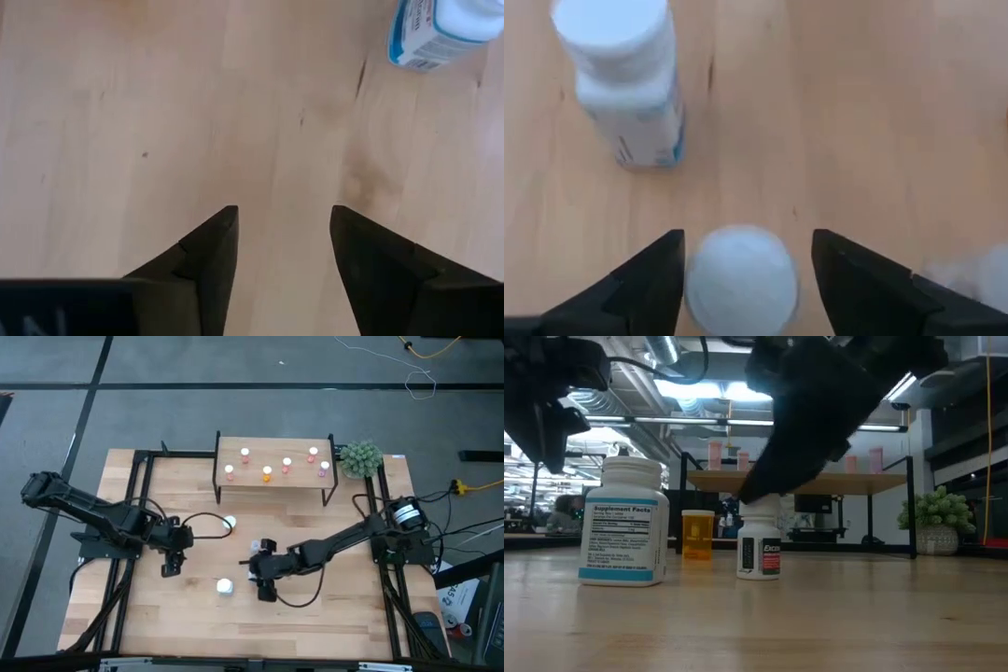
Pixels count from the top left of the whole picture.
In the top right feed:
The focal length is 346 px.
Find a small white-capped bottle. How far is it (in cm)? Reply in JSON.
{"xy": [740, 285], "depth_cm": 9.5}
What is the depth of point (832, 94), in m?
0.20
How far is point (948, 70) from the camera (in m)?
0.20
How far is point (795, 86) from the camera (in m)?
0.20
